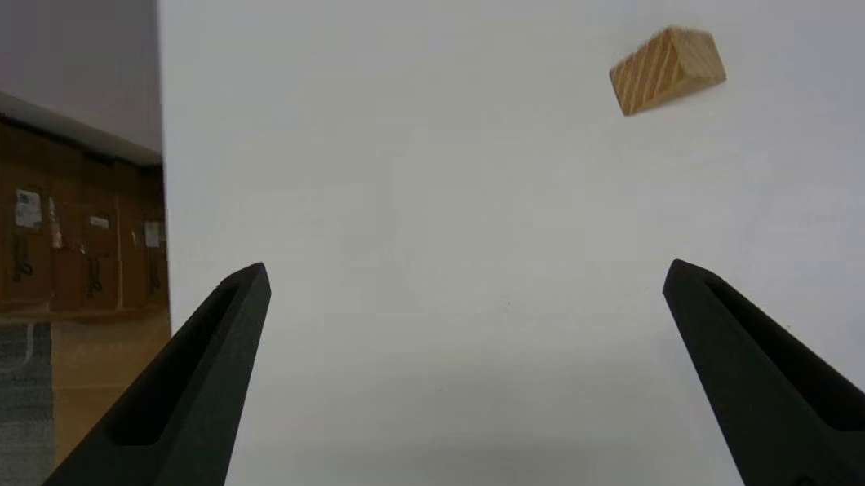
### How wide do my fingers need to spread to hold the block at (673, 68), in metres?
0.03 m

